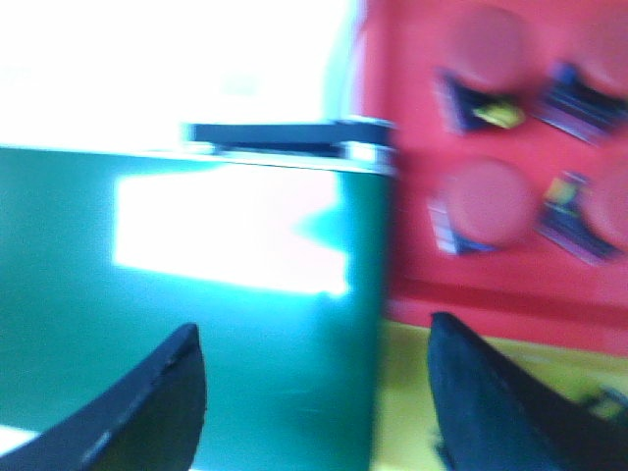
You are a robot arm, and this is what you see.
the point at (36, 300) depth (cm): 25
Euclidean distance the point at (78, 76) to the point at (309, 74) (cm): 16
depth at the point at (407, 97) (cm): 30
range to the point at (53, 350) (cm): 25
estimated depth of the point at (559, 214) (cm): 25
